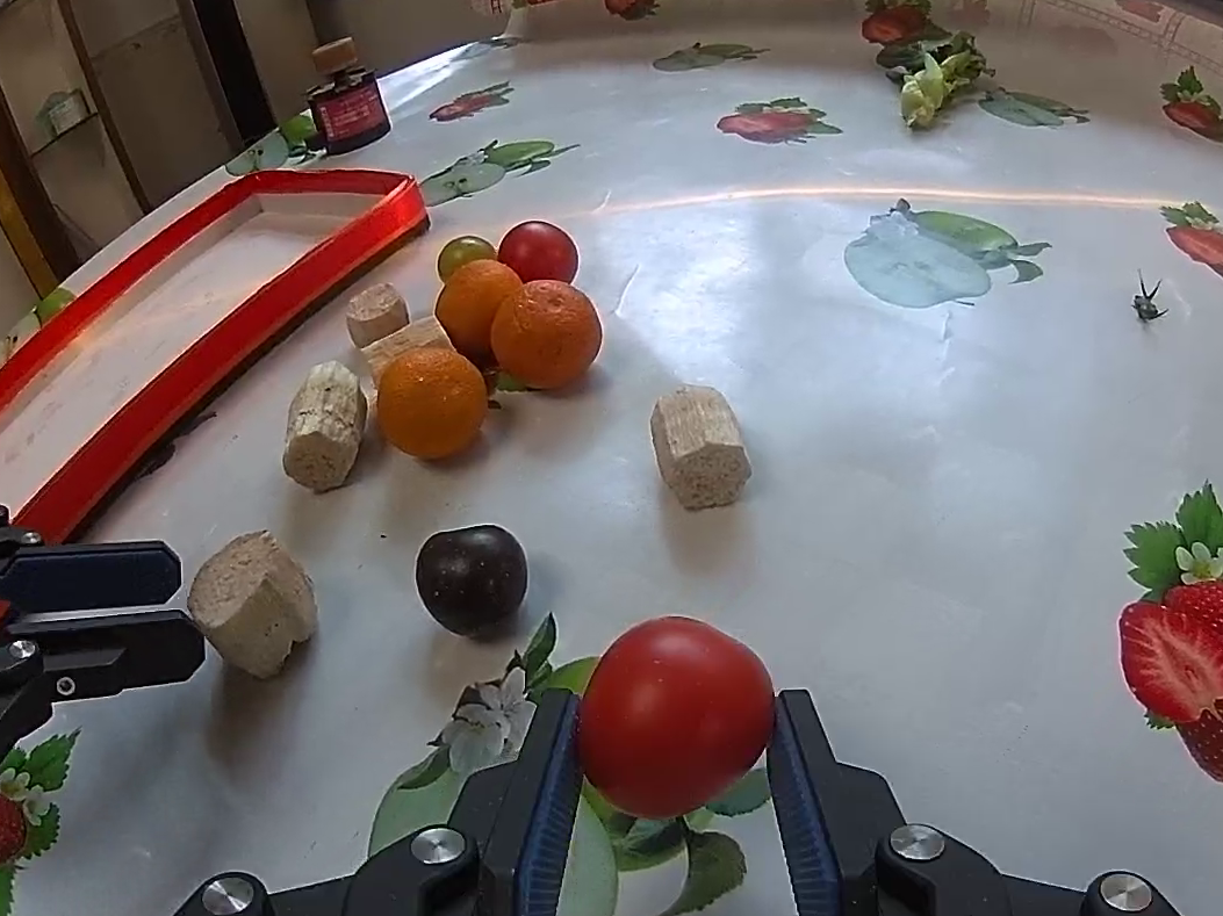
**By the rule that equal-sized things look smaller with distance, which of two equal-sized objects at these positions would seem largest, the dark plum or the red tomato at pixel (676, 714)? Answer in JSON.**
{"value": "the red tomato"}

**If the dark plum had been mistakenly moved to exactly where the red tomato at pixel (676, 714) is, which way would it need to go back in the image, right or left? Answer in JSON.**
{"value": "left"}

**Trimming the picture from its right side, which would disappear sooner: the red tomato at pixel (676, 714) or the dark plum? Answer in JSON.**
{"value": "the red tomato"}

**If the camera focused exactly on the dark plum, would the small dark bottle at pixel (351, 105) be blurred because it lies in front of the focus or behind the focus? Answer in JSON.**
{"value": "behind the focus"}

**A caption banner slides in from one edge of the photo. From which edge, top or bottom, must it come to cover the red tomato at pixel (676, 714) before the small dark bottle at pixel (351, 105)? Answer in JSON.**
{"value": "bottom"}

